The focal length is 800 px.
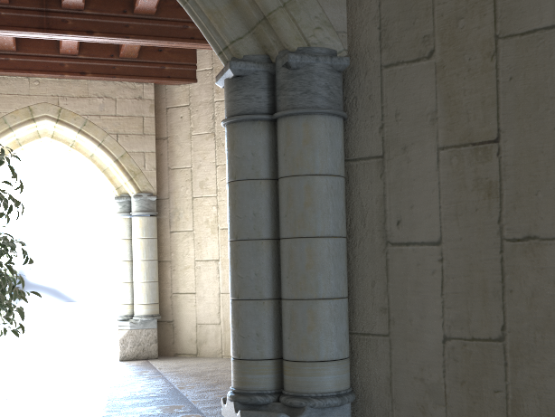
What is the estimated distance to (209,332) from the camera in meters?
8.53

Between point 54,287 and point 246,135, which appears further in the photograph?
point 54,287

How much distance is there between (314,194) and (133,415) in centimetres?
284

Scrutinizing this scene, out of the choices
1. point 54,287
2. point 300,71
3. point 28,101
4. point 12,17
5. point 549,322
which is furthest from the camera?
point 54,287

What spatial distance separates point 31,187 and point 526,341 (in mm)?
8521

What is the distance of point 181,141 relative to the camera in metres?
8.82

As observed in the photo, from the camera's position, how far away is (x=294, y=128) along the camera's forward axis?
303 centimetres

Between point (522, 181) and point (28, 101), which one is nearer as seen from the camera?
point (522, 181)

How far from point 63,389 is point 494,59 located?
495 centimetres

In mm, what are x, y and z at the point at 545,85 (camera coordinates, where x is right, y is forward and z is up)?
(866, 2573, 397)

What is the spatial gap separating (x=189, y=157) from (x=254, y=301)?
5.81 metres

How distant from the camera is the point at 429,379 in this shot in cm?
285

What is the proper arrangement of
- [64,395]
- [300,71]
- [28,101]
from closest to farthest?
[300,71]
[64,395]
[28,101]

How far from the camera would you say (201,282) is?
8613 millimetres

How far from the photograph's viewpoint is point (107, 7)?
7.07 meters

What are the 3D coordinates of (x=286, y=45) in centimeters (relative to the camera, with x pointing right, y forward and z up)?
(3, 306, 61)

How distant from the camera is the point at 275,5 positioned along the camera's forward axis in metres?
3.04

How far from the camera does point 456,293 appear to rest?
2.78m

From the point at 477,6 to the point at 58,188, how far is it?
8219 millimetres

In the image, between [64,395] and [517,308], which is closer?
[517,308]

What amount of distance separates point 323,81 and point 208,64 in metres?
5.83

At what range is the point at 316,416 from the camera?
293 centimetres

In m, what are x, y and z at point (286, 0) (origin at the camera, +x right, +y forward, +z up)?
(0.04, 3.06, 0.77)
